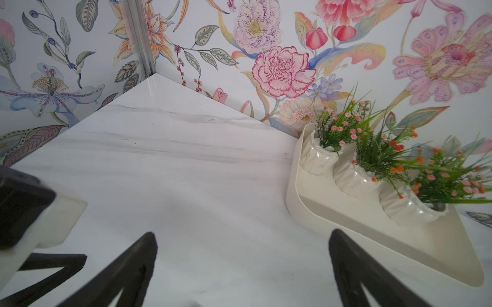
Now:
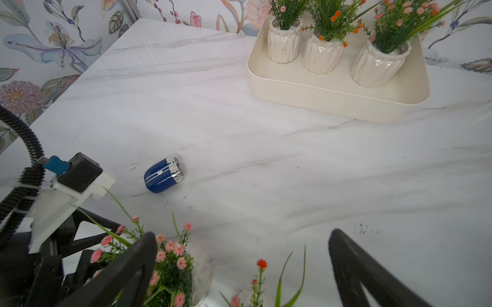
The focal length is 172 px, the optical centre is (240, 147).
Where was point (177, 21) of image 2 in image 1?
[198, 89]
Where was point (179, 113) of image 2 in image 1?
[198, 223]
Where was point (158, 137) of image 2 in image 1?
[165, 264]
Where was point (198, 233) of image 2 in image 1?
out of view
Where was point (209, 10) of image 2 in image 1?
[240, 94]
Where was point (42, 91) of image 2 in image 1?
out of view
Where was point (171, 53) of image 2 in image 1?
[191, 130]
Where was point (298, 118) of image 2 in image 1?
hidden
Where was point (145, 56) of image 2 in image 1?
[158, 125]
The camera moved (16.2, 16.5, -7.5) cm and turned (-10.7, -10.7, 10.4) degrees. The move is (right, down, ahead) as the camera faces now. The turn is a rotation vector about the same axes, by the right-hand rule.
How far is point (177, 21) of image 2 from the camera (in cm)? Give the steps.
In image 1: (198, 89)
Lens distortion: small, but non-square pixels can throw off triangulation
Depth by eye ≈ 64.4 cm
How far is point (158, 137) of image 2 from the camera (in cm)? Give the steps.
In image 1: (165, 264)
Lens distortion: small, but non-square pixels can throw off triangulation
Depth by eye ≈ 41.8 cm
